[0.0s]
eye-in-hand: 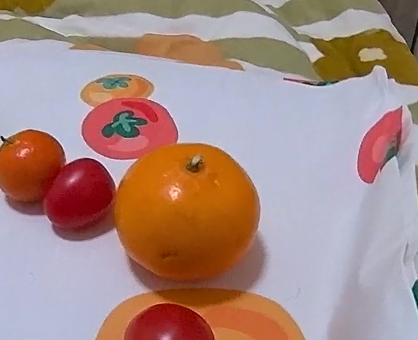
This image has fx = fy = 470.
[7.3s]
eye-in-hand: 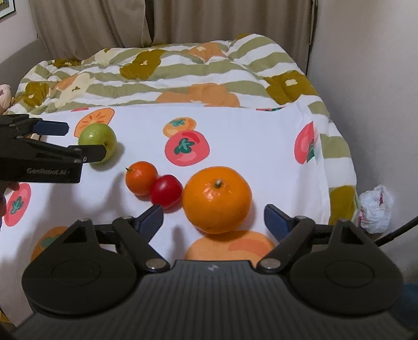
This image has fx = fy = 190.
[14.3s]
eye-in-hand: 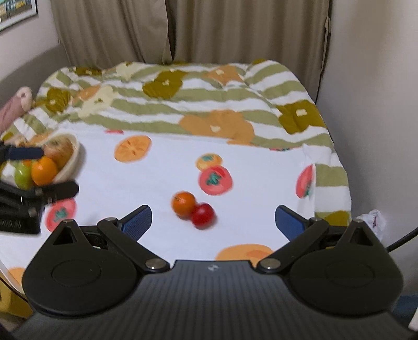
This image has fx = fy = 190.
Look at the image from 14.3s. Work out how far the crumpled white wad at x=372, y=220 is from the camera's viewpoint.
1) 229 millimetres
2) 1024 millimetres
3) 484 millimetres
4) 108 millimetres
3
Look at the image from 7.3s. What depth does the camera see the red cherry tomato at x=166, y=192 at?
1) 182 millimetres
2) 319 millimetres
1
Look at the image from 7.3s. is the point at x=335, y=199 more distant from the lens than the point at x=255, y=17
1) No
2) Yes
1
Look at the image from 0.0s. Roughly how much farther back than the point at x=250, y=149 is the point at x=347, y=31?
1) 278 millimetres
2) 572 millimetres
2
